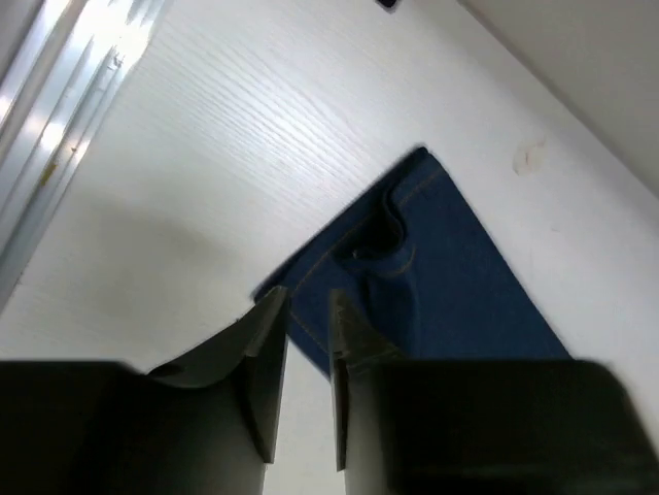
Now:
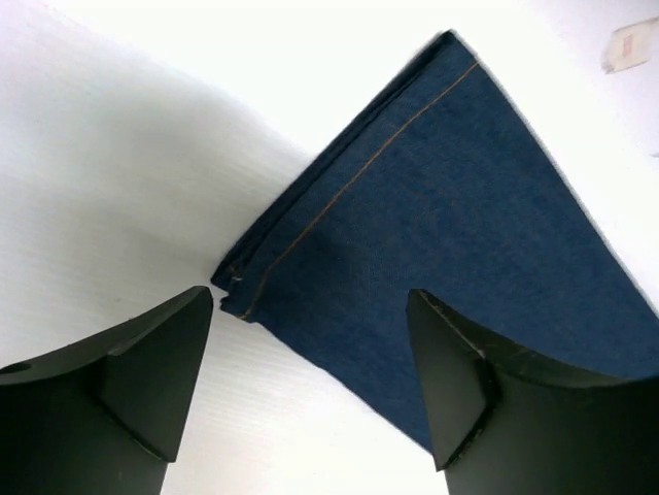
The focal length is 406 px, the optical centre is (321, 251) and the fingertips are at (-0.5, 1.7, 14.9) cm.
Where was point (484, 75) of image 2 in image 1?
[445, 175]
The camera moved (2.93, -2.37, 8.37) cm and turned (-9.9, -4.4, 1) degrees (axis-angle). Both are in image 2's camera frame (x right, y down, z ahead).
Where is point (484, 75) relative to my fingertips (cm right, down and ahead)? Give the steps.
Match in image 1: (445, 175)
Lens distortion: too large to triangulate
Depth ≈ 19.3 cm
Right of the camera = (x - centre x) · depth / focal length = (484 - 321) · 19.3 / 406 = 7.7 cm
Down from the camera = (y - centre y) · depth / focal length = (75 - 251) · 19.3 / 406 = -8.4 cm
From the fingertips = (right, down, depth) - fingertips = (7.7, -8.4, 19.3) - (-0.5, 1.7, 14.9) = (8.2, -10.1, 4.4) cm
Between the fingers? no
